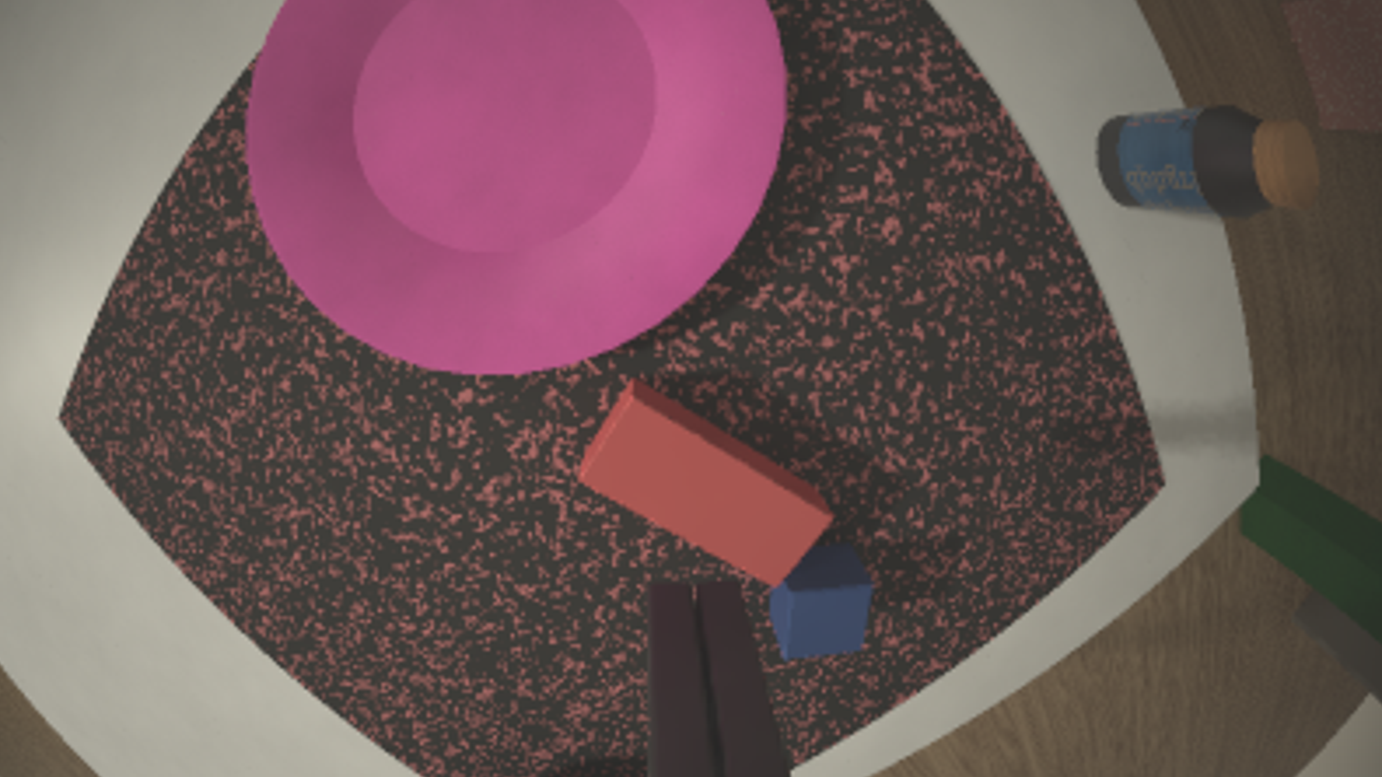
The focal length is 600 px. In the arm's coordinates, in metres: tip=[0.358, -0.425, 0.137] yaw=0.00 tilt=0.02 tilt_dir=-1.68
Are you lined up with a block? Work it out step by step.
Block: pixel (704, 484)
Where the gripper would land: (675, 478)
Offset right in the image ≈ 0.010 m
Offset up in the image ≈ -0.003 m
Image right, in the arm's axes = (cos(yaw), sin(yaw)) = (cos(0.00), sin(0.00)) = (1.000, 0.000)
Image up, in the arm's axes = (-sin(yaw), cos(yaw)) = (0.000, 1.000)
Move = offset right * image right + offset up * image up = 0.010 * (1.000, 0.000) + (-0.003) * (0.000, 1.000) = (0.010, -0.003) m
Goal = tip + move = (0.358, -0.425) + (0.010, -0.003) = (0.368, -0.428) m
Length of the move = sqrt(0.010^2 + (-0.003)^2) = 0.010 m
Lined up (within 0.02 m)? 0.010 < 0.02, so yes
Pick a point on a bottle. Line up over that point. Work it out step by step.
Bottle: pixel (1208, 162)
Where the gripper would land: (675, 478)
Offset right in the image ≈ 0.184 m
Offset up in the image ≈ 0.126 m
Image right, in the arm's axes = (cos(yaw), sin(yaw)) = (cos(0.00), sin(0.00)) = (1.000, 0.000)
Image up, in the arm's axes = (-sin(yaw), cos(yaw)) = (0.000, 1.000)
Move = offset right * image right + offset up * image up = 0.184 * (1.000, 0.000) + 0.126 * (0.000, 1.000) = (0.184, 0.126) m
Goal = tip + move = (0.358, -0.425) + (0.184, 0.126) = (0.542, -0.299) m
Length of the move = sqrt(0.184^2 + 0.126^2) = 0.223 m
Lined up to begin with (within 0.02 m)? 0.223 >= 0.02, so no
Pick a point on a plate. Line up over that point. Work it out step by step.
Plate: pixel (516, 117)
Where the gripper would land: (675, 478)
Offset right in the image ≈ -0.051 m
Offset up in the image ≈ 0.124 m
Image right, in the arm's axes = (cos(yaw), sin(yaw)) = (cos(0.00), sin(0.00)) = (1.000, 0.000)
Image up, in the arm's axes = (-sin(yaw), cos(yaw)) = (0.000, 1.000)
Move = offset right * image right + offset up * image up = -0.051 * (1.000, 0.000) + 0.124 * (0.000, 1.000) = (-0.051, 0.124) m
Goal = tip + move = (0.358, -0.425) + (-0.051, 0.124) = (0.307, -0.301) m
Length of the move = sqrt((-0.051)^2 + 0.124^2) = 0.134 m
Lined up to begin with (within 0.02 m)? 0.134 >= 0.02, so no
